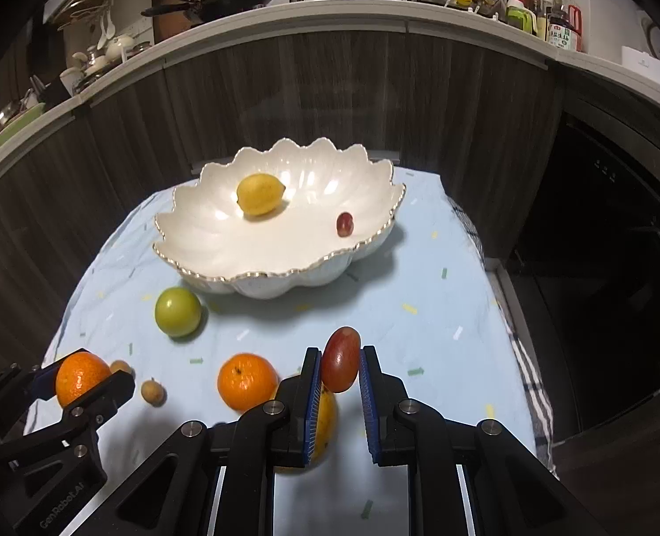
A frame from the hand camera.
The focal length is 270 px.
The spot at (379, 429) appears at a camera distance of 6.5 centimeters.
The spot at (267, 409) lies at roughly 7.2 centimeters from the camera.
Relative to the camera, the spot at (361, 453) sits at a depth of 15.7 centimeters.
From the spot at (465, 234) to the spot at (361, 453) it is 25.9 centimeters.
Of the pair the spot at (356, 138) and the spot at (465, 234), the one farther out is the spot at (356, 138).
